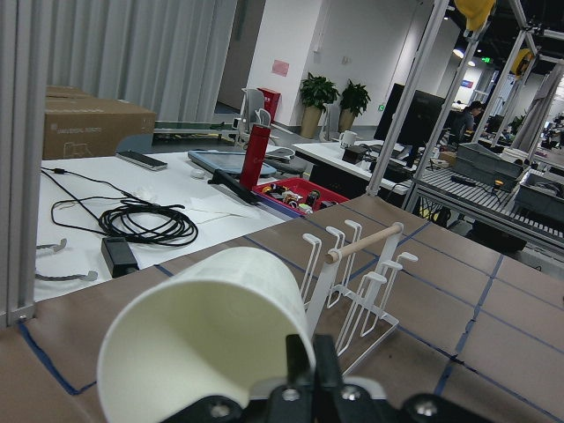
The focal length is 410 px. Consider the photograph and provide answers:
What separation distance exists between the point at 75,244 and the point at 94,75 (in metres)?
3.231

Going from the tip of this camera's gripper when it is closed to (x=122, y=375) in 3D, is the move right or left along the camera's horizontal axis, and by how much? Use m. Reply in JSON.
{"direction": "left", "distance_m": 0.076}

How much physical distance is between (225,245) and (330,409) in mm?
735

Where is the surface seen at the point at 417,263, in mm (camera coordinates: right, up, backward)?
(334, -127, -1026)

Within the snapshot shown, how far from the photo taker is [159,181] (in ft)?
4.134

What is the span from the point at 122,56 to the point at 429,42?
3207mm

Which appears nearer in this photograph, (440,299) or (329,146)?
(440,299)

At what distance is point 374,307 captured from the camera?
0.748 m

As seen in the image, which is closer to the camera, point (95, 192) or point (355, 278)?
point (355, 278)

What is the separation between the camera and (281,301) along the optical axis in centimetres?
14.6

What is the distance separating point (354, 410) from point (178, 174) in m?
1.321

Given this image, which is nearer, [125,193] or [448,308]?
[448,308]

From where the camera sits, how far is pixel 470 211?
179.8 cm

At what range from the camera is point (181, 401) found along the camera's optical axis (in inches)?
7.14

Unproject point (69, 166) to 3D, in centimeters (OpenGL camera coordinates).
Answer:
(-62.7, 13.7, -119.1)

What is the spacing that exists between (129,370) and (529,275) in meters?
1.260

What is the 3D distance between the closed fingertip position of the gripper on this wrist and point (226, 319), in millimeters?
72

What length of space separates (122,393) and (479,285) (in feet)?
3.340

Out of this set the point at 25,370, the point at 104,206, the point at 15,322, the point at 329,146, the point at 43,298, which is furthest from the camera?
the point at 329,146

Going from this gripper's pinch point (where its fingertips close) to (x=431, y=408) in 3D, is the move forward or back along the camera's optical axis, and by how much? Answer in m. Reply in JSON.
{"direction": "back", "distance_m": 0.056}

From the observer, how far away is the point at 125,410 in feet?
0.505

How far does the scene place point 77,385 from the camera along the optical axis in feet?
1.481

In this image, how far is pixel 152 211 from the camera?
1050mm

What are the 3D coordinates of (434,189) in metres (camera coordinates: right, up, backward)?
(0.702, 0.113, -1.906)

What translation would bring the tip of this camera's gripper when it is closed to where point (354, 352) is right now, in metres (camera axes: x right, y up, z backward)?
(0.097, -0.160, -0.476)

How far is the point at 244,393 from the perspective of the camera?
0.204 m

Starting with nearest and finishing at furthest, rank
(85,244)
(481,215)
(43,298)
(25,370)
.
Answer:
1. (25,370)
2. (43,298)
3. (85,244)
4. (481,215)
